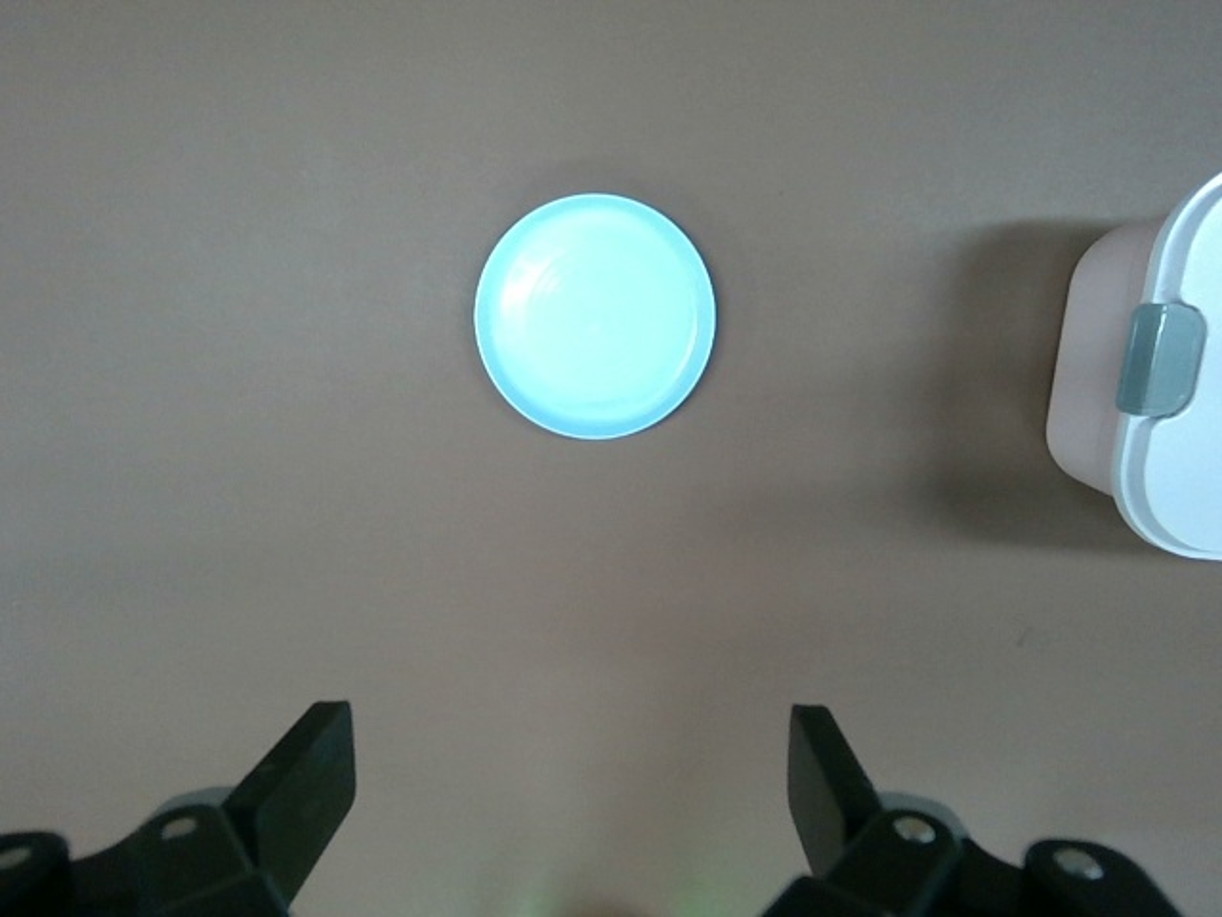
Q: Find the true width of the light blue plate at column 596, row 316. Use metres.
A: 0.184 metres
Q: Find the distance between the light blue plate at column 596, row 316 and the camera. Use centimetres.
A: 58.0 centimetres
